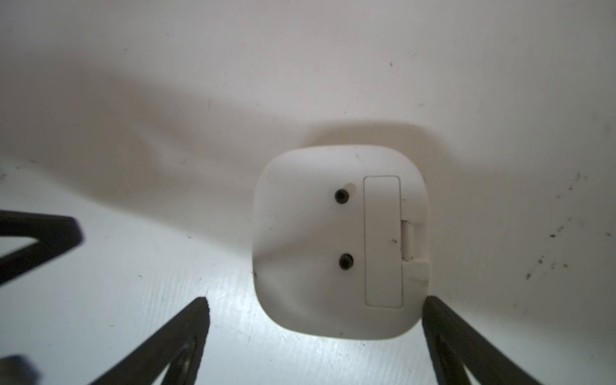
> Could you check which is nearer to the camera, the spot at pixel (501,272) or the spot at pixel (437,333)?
The spot at pixel (437,333) is nearer.
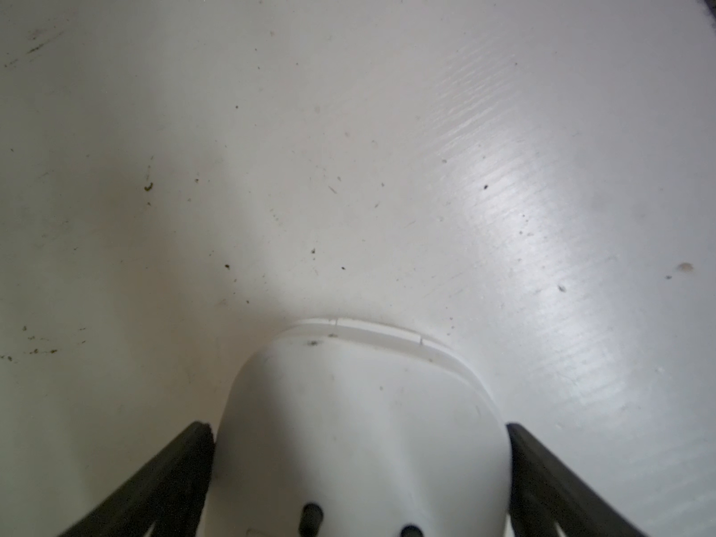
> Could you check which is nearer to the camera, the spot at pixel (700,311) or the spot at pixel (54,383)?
The spot at pixel (700,311) is nearer.
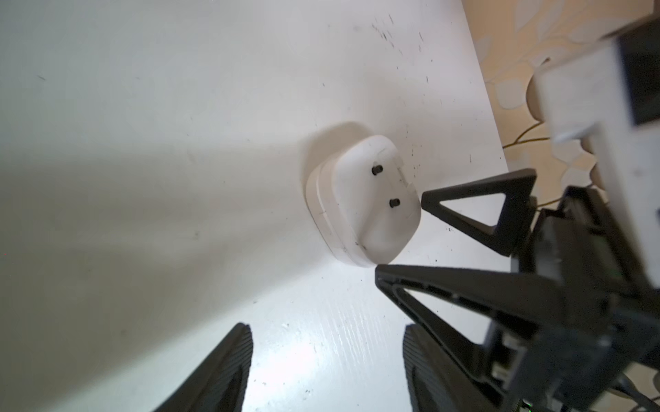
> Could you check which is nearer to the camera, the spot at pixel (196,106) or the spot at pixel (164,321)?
The spot at pixel (164,321) is nearer.
